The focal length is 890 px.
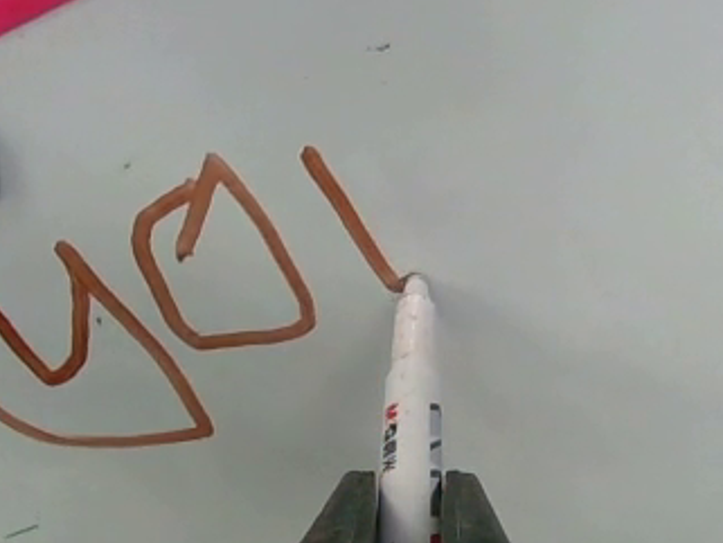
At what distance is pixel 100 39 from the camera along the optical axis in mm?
154

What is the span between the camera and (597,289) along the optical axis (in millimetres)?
182

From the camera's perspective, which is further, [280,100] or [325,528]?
[280,100]

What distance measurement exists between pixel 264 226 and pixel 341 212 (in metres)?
0.015

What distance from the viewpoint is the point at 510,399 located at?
0.644 ft

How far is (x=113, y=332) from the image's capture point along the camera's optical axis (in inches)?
7.28

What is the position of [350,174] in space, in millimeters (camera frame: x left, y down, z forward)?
(2, -17, 168)

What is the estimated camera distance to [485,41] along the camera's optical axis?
0.509 ft

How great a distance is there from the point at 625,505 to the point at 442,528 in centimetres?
11.8

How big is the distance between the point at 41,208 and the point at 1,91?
0.022 m

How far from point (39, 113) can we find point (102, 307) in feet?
0.131

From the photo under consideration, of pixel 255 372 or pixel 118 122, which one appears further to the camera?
pixel 255 372

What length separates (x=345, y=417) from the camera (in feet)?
0.647

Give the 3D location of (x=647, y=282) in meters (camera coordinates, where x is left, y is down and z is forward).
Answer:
(-0.060, 0.002, 0.181)

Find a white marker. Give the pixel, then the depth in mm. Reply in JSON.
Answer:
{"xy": [411, 363], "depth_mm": 158}

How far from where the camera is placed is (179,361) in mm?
189

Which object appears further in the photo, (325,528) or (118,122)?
(118,122)

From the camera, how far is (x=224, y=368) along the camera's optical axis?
190mm
